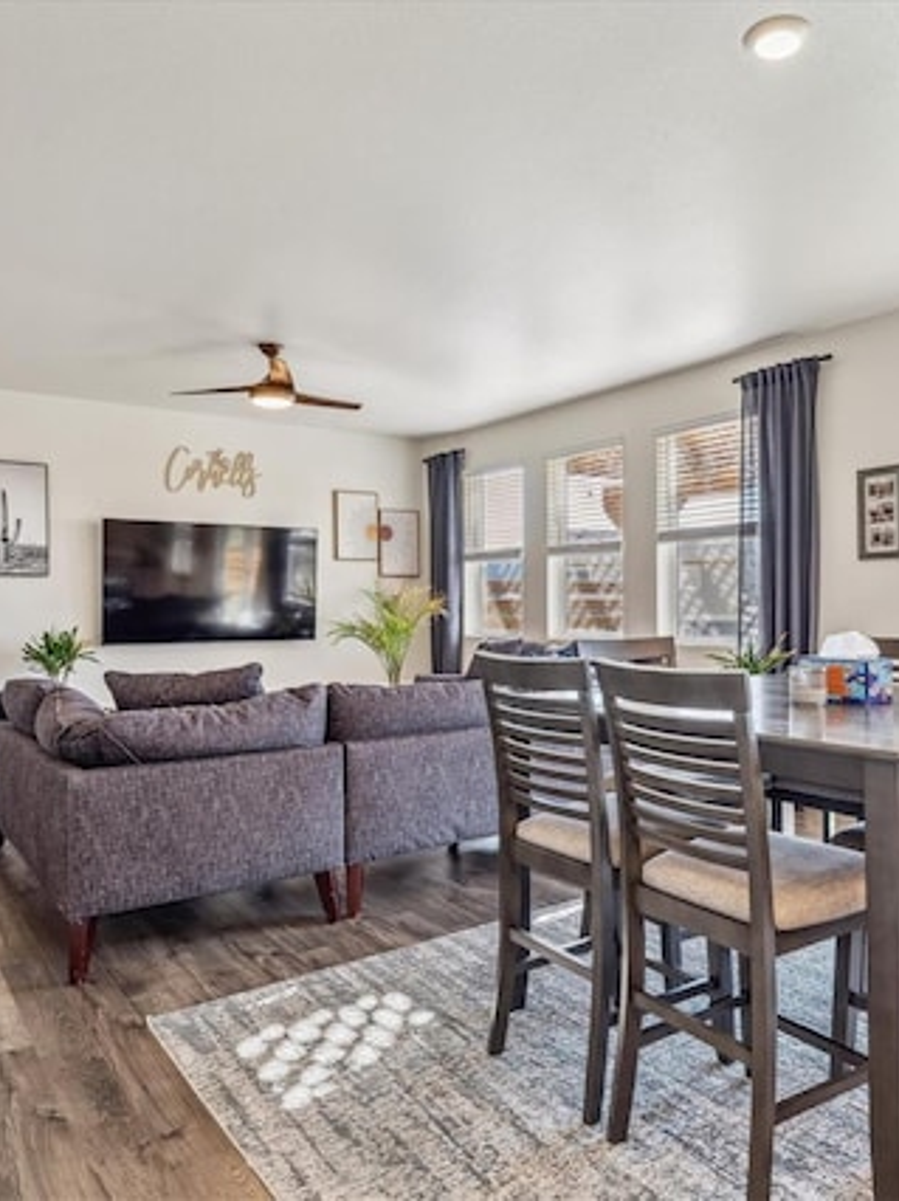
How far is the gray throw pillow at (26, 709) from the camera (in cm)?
349.1
